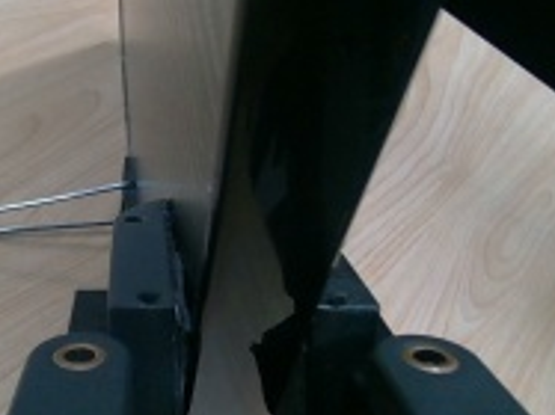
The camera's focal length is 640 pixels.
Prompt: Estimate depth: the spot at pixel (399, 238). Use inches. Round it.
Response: About 15 in.

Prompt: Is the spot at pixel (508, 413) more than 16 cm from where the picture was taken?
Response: No.

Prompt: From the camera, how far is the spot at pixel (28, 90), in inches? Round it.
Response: About 12 in.

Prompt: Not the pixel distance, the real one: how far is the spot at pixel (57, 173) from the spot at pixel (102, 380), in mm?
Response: About 240 mm.

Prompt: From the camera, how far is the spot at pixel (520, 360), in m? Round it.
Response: About 0.36 m.

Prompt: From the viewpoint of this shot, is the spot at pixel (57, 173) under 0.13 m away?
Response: No.

